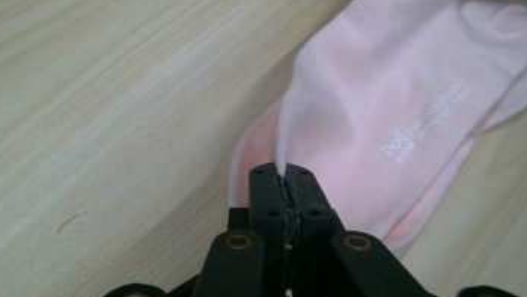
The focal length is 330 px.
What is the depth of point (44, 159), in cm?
12.9
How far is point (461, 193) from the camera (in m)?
0.15
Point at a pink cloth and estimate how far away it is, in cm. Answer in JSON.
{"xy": [423, 65], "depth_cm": 15.6}
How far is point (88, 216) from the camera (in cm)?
12.5
